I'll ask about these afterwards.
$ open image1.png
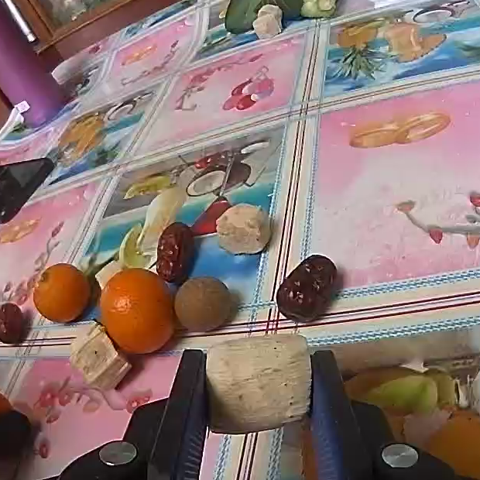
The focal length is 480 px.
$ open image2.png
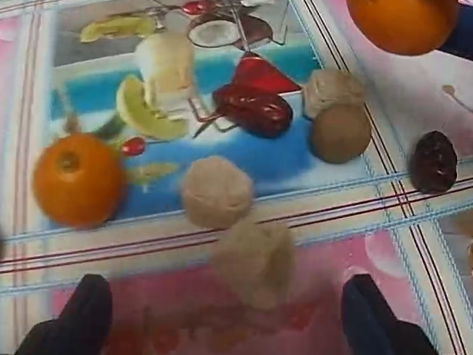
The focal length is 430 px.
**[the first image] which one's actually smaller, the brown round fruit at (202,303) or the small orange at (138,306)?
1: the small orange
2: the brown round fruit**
2

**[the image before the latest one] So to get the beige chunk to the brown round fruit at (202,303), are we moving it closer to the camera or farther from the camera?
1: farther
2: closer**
1

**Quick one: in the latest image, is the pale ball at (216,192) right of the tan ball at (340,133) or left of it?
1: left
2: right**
1

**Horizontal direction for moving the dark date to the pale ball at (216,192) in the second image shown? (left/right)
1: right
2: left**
2

